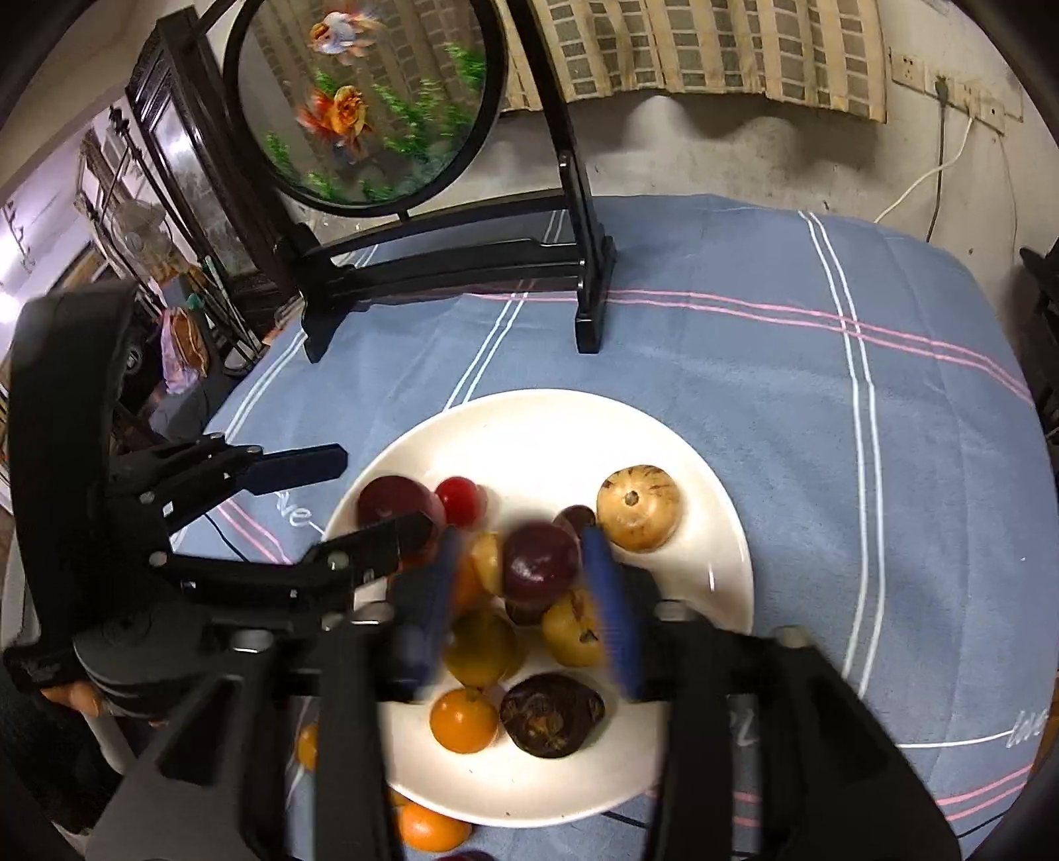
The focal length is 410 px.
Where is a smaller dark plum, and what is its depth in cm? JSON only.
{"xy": [540, 563], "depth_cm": 18.4}
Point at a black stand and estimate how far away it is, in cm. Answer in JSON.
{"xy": [588, 298], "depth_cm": 31.2}
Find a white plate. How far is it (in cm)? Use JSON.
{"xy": [728, 530], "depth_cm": 17.9}
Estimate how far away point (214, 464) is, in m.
0.133
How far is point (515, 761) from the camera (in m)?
0.159
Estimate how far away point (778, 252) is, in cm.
30.4
